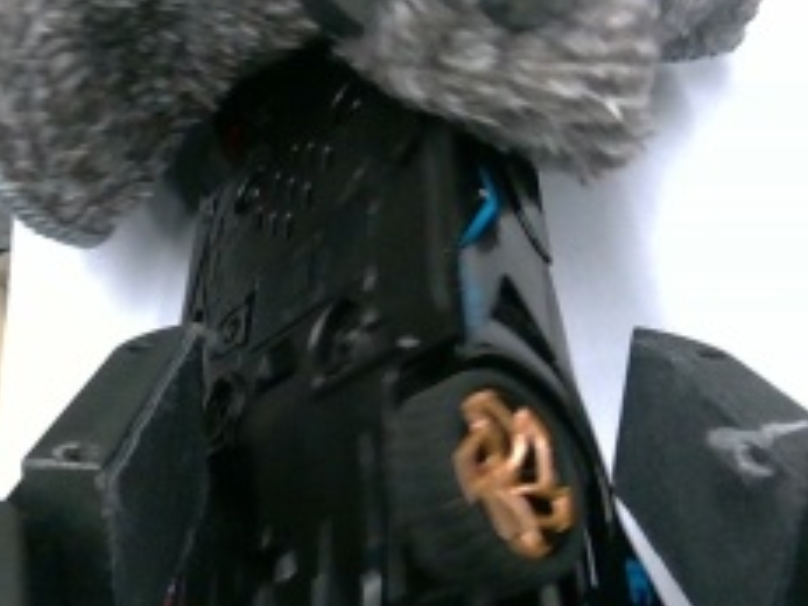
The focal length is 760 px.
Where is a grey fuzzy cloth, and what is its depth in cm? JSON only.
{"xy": [124, 8], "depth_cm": 12.2}
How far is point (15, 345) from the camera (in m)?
0.16
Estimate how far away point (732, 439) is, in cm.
6.6
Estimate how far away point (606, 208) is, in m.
0.17
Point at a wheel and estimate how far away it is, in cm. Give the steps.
Position in the image: (484, 457)
Edges: (489, 373), (489, 593)
Apparent size = 593 − 373 = 220 px
True size ≈ 2.2 cm
Depth = focal length × true size ÷ apparent size = 760 × 2.2 ÷ 220 = 7.6 cm
